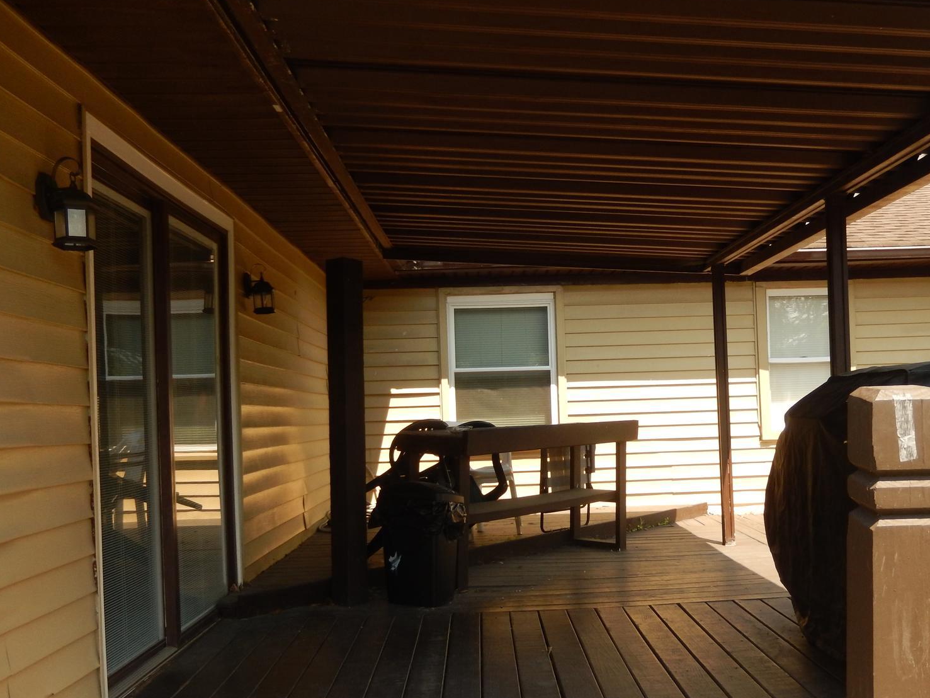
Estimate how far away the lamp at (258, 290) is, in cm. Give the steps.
Opposite edges: (260, 271), (260, 314)
Real size ≈ 25.6 cm
Apparent size = 314 − 271 = 43 px
Focal length ≈ 930 px
Depth = focal length × real size / apparent size = 930 × 25.6 / 43 = 553.7 cm
